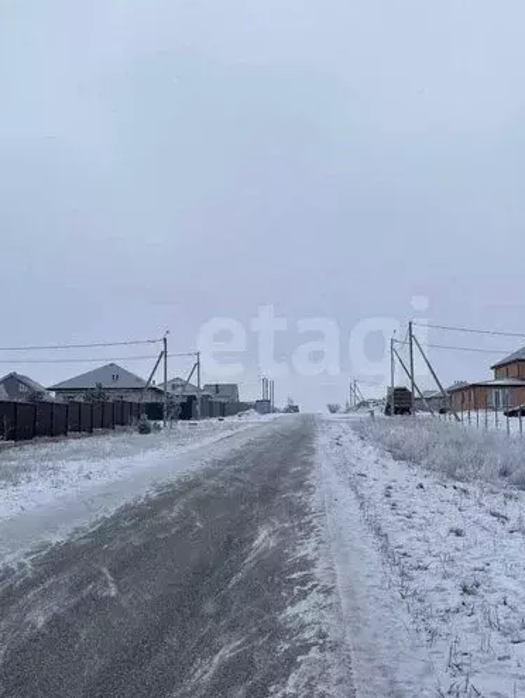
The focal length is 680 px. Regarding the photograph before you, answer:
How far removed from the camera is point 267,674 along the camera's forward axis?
435 centimetres

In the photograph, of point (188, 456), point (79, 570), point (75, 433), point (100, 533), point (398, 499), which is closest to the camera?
point (79, 570)

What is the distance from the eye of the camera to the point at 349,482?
45.3 feet

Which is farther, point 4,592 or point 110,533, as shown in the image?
point 110,533

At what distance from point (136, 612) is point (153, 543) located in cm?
267

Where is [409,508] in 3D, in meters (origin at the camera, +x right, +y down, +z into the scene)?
(2.30, 2.50, 10.41)

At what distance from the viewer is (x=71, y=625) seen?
5417mm

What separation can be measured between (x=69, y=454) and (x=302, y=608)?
18272 mm

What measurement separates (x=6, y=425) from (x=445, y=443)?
17.8m

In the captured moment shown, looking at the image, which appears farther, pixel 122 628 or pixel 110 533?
pixel 110 533

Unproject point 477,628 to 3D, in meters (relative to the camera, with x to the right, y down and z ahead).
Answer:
(1.63, 2.13, 5.03)

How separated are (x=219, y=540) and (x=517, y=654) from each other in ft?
15.1

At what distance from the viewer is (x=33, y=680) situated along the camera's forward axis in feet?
14.3

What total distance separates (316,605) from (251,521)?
4.10 meters

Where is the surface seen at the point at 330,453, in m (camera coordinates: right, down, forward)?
(2.22, 3.39, 21.70)

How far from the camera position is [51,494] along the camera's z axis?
12.7 m

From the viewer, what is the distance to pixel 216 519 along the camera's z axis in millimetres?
9977

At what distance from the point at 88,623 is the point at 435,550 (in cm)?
389

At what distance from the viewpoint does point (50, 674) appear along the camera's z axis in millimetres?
4434

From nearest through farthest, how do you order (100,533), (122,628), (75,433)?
(122,628)
(100,533)
(75,433)

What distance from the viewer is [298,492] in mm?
12521

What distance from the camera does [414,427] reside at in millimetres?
27368

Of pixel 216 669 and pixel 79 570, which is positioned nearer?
pixel 216 669
